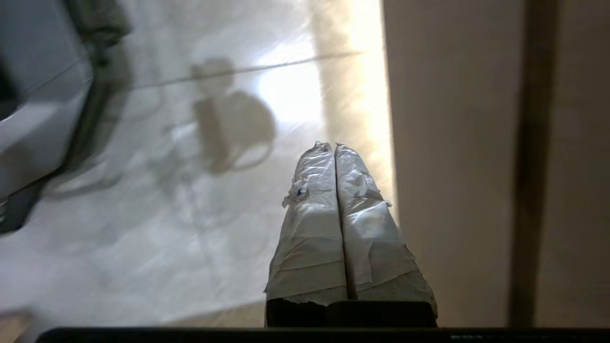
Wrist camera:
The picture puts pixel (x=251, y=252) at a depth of 0.725 m.
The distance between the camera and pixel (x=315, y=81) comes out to 0.629 m.
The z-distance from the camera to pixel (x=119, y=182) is 0.647 m.
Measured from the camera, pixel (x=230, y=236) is 0.706 m away.
